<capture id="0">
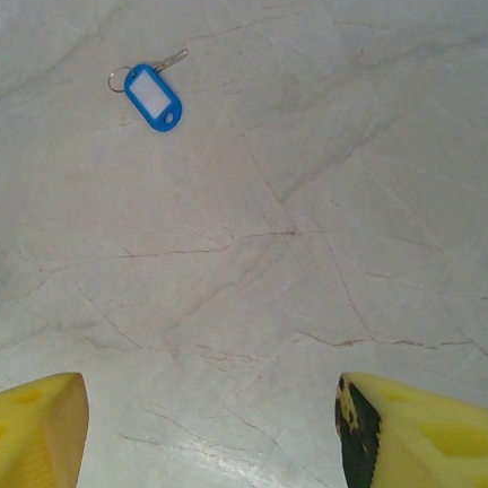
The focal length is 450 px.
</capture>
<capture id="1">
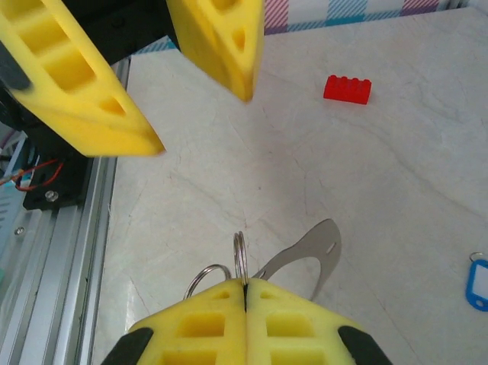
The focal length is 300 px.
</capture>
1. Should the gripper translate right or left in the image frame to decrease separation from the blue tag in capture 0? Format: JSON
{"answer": "left"}
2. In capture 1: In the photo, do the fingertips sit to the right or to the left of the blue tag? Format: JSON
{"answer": "left"}
